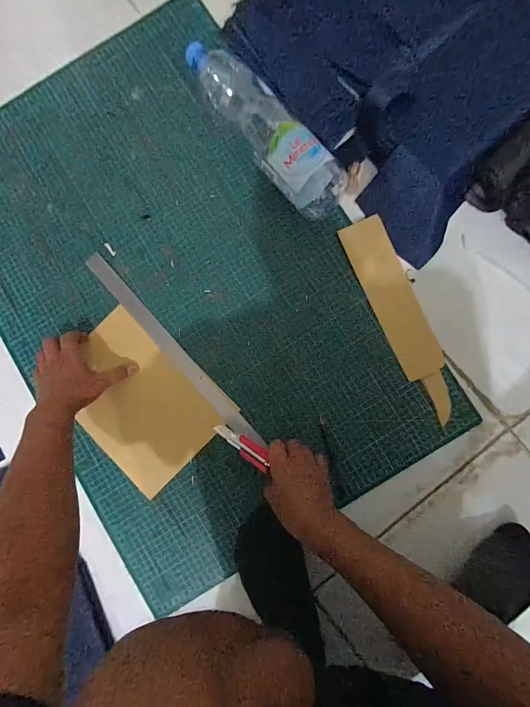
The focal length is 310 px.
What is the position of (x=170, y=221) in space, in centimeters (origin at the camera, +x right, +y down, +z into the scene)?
(-16.1, -22.4, 53.0)

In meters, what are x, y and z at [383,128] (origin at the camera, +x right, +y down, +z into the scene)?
(0.188, -0.357, 0.502)

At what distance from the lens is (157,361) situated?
51.3cm

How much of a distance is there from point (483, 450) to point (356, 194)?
455 mm

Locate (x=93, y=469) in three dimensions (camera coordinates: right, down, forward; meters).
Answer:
(-0.281, 0.191, 0.503)

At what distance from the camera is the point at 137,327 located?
51.7 cm

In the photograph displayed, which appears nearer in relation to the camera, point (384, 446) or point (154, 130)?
point (384, 446)

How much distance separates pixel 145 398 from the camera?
1.674ft

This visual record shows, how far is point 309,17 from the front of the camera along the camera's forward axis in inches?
19.76

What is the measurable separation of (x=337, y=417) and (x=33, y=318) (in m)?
0.54

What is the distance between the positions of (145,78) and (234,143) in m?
0.21

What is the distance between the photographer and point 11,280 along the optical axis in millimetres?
533

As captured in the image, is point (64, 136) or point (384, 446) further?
point (64, 136)

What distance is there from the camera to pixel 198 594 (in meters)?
0.48

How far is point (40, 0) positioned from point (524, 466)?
1.15 meters

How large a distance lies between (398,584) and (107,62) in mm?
891

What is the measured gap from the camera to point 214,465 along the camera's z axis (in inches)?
19.78

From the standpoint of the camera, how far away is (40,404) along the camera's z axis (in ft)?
1.34

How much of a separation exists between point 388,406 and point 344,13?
61.8 cm

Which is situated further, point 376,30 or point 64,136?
point 64,136

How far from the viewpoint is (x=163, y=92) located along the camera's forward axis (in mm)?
551
